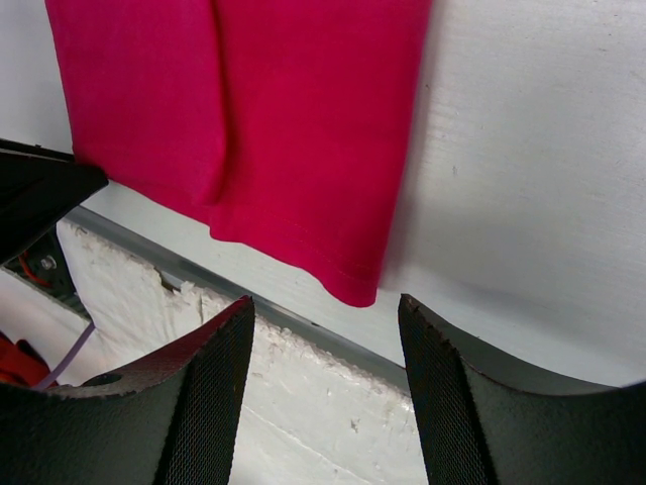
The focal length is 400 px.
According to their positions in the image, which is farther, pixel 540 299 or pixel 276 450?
pixel 276 450

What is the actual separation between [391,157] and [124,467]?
126 mm

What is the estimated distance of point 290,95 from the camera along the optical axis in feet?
0.533

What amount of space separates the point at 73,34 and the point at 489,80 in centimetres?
22.2

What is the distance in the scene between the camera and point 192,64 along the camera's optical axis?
178 mm

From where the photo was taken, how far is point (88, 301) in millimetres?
357

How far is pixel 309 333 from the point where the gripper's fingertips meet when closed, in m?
0.084

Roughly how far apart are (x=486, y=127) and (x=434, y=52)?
3.1cm

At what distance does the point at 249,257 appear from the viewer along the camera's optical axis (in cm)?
22.8

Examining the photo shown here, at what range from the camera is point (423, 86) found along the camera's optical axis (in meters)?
0.140

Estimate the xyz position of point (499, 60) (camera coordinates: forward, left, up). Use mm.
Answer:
(125, -53, 60)

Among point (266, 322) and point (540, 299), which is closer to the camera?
point (540, 299)

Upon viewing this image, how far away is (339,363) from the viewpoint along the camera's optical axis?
217 mm

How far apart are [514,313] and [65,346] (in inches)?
19.72

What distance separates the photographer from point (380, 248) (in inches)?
6.59

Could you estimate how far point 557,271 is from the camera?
5.60 inches

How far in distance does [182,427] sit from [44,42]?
28.0cm

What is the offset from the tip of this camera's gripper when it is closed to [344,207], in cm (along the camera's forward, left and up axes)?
(2.0, -0.7, 3.5)

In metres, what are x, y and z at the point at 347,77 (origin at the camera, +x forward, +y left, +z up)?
(0.147, -0.006, 0.064)

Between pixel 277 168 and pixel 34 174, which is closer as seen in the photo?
pixel 277 168

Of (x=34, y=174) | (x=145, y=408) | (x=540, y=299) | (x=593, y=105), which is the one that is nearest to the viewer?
(x=145, y=408)

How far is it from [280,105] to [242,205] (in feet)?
0.178

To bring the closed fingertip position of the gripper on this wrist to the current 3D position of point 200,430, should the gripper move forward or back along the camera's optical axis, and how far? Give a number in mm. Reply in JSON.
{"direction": "back", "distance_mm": 64}

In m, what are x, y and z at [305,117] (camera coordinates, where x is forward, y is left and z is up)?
(0.163, 0.011, 0.054)

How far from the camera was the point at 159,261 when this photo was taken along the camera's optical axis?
279mm

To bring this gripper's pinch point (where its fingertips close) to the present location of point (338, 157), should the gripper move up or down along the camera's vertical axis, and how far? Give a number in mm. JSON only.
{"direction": "up", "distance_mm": 55}

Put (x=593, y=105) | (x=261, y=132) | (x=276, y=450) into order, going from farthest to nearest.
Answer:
(x=276, y=450)
(x=261, y=132)
(x=593, y=105)
